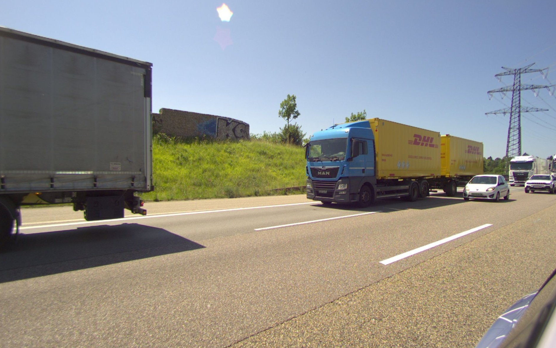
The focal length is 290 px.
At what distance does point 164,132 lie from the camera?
24899 mm

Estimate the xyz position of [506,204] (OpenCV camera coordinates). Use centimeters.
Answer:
(1103, 142, 1443)

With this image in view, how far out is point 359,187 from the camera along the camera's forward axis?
12.5 metres

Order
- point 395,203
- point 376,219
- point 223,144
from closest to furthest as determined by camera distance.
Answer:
point 376,219, point 395,203, point 223,144

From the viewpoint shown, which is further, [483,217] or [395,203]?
[395,203]

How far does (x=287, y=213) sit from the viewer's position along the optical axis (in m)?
10.6

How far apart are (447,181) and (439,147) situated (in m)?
3.96

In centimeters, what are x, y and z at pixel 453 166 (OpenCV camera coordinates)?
(1165, -49, 1969)

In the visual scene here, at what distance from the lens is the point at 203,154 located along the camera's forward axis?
940 inches

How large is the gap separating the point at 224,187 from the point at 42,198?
12.2 metres

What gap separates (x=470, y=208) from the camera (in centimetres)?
1256

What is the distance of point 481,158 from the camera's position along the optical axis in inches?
924

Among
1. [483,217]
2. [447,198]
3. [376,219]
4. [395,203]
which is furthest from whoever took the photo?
[447,198]

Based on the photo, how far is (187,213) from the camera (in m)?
10.9

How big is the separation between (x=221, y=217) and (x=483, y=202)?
13890 millimetres

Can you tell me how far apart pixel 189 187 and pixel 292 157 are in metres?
12.4

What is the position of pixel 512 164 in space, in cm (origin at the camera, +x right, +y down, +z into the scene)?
(3018, -117, 3841)

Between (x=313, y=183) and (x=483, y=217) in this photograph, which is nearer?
(x=483, y=217)

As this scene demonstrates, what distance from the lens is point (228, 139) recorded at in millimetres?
27998

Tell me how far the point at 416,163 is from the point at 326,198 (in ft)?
21.1

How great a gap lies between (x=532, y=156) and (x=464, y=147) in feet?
82.2

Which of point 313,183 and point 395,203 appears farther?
point 395,203

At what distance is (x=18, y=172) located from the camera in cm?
529
